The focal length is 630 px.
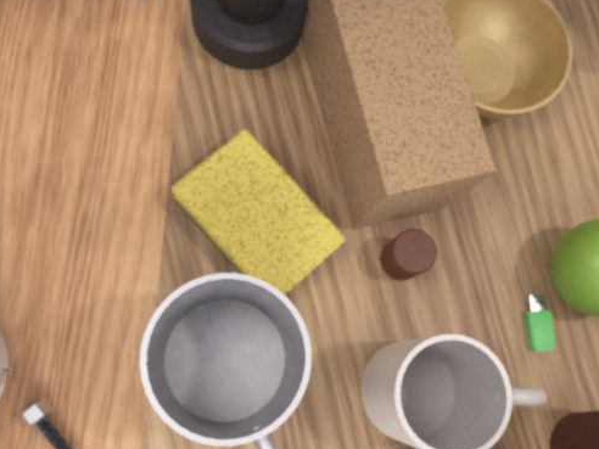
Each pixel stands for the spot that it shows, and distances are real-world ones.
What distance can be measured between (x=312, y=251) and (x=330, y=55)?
0.419 ft

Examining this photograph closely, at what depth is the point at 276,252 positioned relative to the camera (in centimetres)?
41.0

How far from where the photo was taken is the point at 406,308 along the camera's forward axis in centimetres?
43.9

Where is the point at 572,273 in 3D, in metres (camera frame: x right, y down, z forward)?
(0.181, 0.032, 0.413)

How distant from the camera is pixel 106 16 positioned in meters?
0.460

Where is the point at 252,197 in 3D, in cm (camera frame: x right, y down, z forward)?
(-3.1, -1.8, 41.6)

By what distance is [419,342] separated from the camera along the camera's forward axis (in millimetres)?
356

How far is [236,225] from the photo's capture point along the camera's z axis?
1.347ft

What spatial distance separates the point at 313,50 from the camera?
0.446 meters

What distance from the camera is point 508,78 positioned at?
486 millimetres

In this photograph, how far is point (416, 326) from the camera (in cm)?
43.8

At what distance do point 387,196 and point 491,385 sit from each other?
12.8 centimetres

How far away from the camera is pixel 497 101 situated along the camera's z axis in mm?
479

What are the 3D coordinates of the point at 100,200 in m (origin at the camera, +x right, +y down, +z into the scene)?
(-0.136, -0.017, 0.429)
